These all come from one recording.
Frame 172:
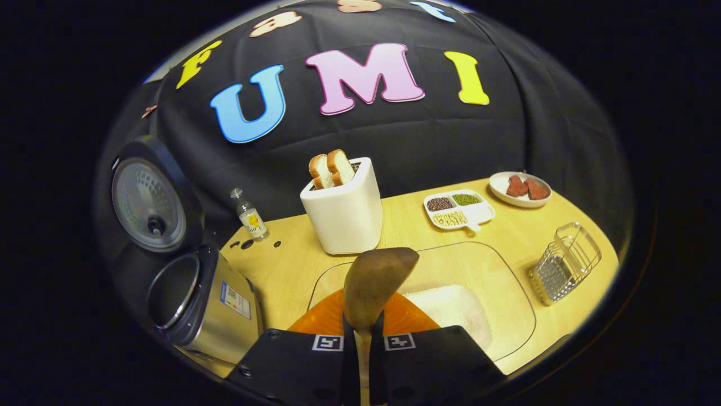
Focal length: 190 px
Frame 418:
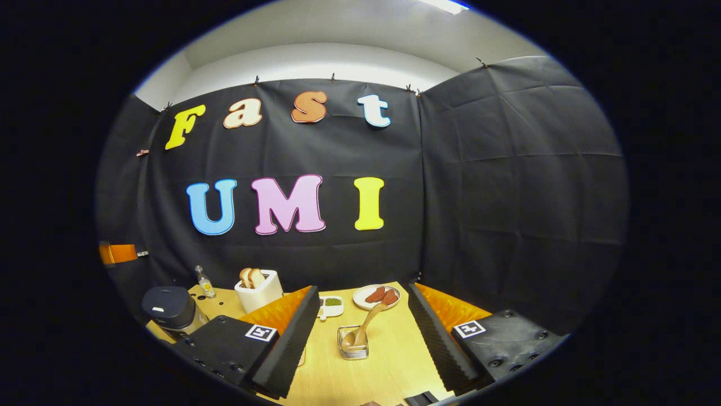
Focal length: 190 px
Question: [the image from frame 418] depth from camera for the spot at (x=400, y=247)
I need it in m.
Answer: 1.013

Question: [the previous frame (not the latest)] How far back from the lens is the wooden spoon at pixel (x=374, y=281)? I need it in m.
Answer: 0.075

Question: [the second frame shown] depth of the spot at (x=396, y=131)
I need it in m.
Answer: 1.045

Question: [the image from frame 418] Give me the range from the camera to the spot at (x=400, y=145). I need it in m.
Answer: 1.045

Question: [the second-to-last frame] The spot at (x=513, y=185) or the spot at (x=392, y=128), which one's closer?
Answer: spot at (x=513, y=185)

